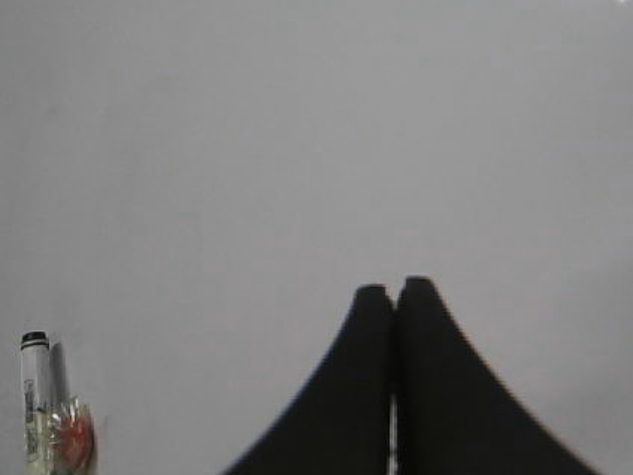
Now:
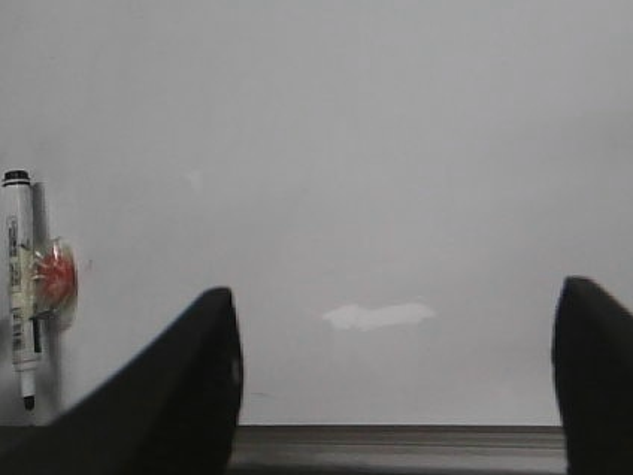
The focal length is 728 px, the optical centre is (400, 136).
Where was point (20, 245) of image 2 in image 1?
[37, 409]
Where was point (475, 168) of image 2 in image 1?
[451, 231]
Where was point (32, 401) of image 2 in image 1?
out of view
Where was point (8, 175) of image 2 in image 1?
[25, 337]
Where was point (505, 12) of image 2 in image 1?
[454, 65]
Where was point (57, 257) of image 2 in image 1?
[73, 418]
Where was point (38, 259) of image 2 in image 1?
[55, 422]
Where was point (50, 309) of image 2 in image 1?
out of view
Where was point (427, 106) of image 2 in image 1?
[396, 178]
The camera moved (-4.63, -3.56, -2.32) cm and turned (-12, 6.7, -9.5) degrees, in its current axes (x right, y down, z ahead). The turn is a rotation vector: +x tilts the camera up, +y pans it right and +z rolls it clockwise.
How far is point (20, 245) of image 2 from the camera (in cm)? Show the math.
Same point in image 1: (37, 409)
Lens distortion: small
Corrected for the turn = (37, 409) rotated by (12, -6.7, 9.5) degrees = (-85, 188)
Disparity in x = -85 - 20 = -105 px
Pixels from centre = -85 - 400 = -485 px
Depth = (focal length · move right - pixels from centre · move ahead) / disparity = (728 · (-4.63) - (-485) · (-2.32)) / (-105) = (-3370.64 - 1125.2) / (-105) = -4495.84 / (-105) = 42.8 cm
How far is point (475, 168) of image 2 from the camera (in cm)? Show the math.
Same point in image 1: (451, 231)
Lens distortion: small
Corrected for the turn = (451, 231) rotated by (12, -6.7, 9.5) degrees = (362, 78)
Disparity in x = 362 - 475 = -113 px
Pixels from centre = 362 - 400 = -38 px
Depth = (focal length · move right - pixels from centre · move ahead) / disparity = (728 · (-4.63) - (-38) · (-2.32)) / (-113) = (-3370.64 - 88.16) / (-113) = -3458.8 / (-113) = 30.6 cm
